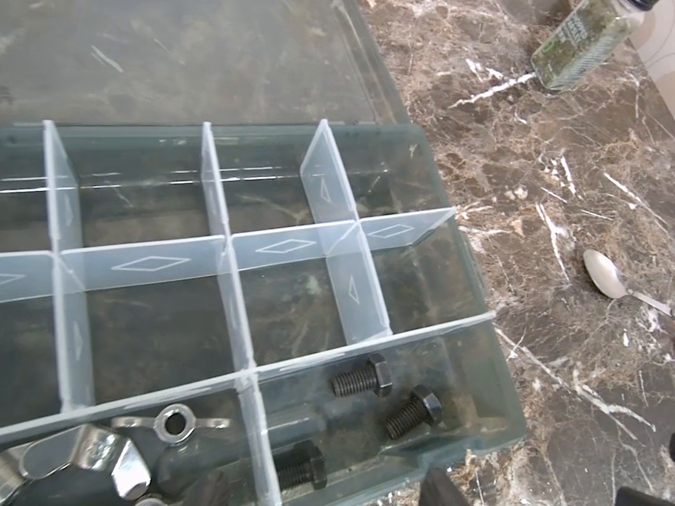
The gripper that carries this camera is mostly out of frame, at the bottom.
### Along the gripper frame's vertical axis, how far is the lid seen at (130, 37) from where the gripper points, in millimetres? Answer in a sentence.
For the arm to point straight at the lid seen at (130, 37), its up/down shift in the gripper frame is 101 millimetres up.

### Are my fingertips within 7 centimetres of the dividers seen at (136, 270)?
No

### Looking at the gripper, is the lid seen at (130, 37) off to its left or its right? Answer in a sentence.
From the hand's current position, the lid seen at (130, 37) is to the left.

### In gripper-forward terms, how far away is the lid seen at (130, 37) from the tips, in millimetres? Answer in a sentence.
The fingertips would draw level with the lid seen at (130, 37) after a forward move of 260 millimetres.

